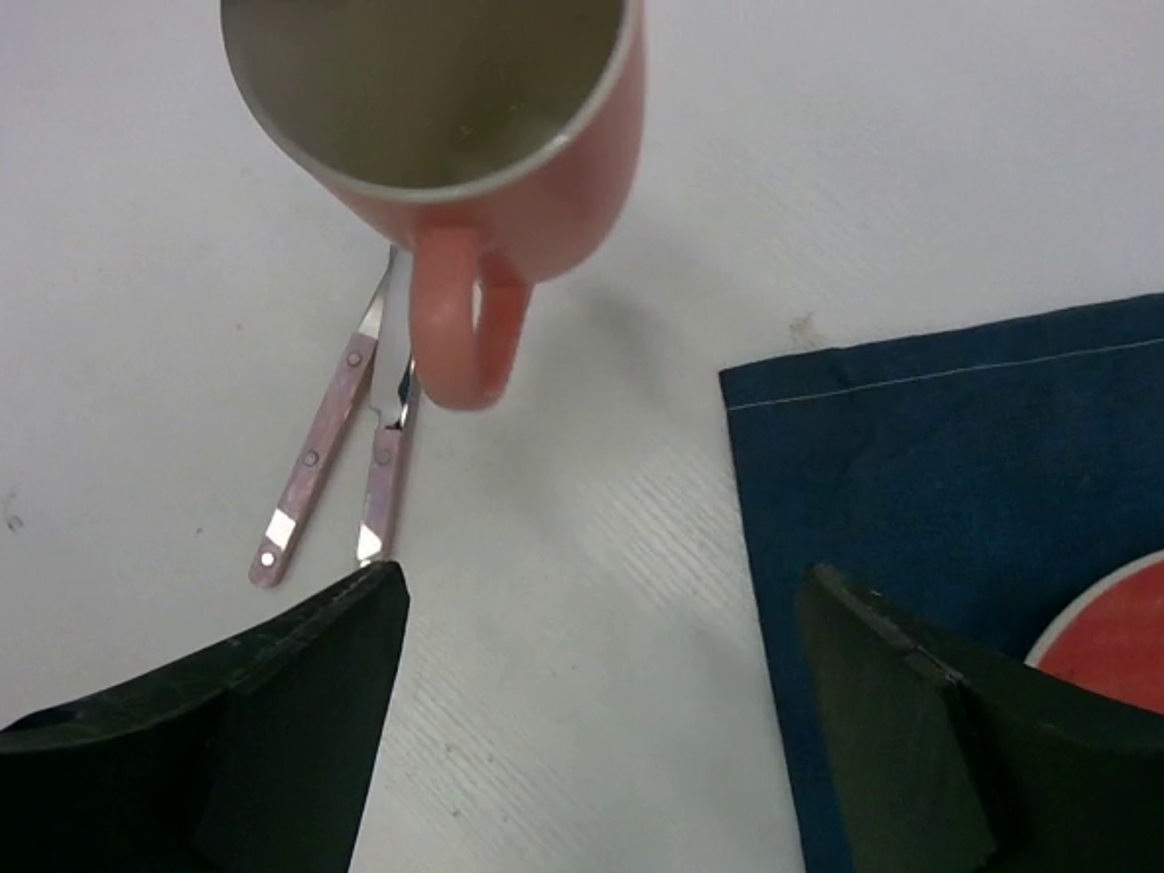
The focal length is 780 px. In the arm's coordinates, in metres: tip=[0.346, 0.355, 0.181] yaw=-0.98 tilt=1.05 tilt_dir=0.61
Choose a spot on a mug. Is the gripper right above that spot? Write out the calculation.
Mug: at (473, 127)
Where the gripper would land: (619, 601)
Error right in the image ≈ -0.033 m
Error up in the image ≈ 0.120 m
Image right, in the arm's axes = (cos(yaw), sin(yaw)) = (cos(-0.98), sin(-0.98)) = (0.557, -0.830)
Image up, in the arm's axes = (-sin(yaw), cos(yaw)) = (0.830, 0.557)
Move = error right × image right + error up × image up = -0.033 × (0.557, -0.830) + 0.120 × (0.830, 0.557) = (0.081, 0.094) m
New position = tip + move = (0.346, 0.355) + (0.081, 0.094) = (0.427, 0.449) m
Length of the move = √(0.081² + 0.094²) = 0.124 m
Lined up (within 0.02 m)? 0.124 ≥ 0.02, so no
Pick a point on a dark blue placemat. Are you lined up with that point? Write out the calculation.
Dark blue placemat: at (977, 471)
Where the gripper would land: (619, 601)
Error right in the image ≈ 0.147 m
Error up in the image ≈ 0.051 m
Image right, in the arm's axes = (cos(yaw), sin(yaw)) = (cos(-0.98), sin(-0.98)) = (0.557, -0.830)
Image up, in the arm's axes = (-sin(yaw), cos(yaw)) = (0.830, 0.557)
Move = error right × image right + error up × image up = 0.147 × (0.557, -0.830) + 0.051 × (0.830, 0.557) = (0.124, -0.094) m
New position = tip + move = (0.346, 0.355) + (0.124, -0.094) = (0.470, 0.261) m
Length of the move = √(0.124² + (-0.094)²) = 0.156 m
Lined up (within 0.02 m)? 0.156 ≥ 0.02, so no
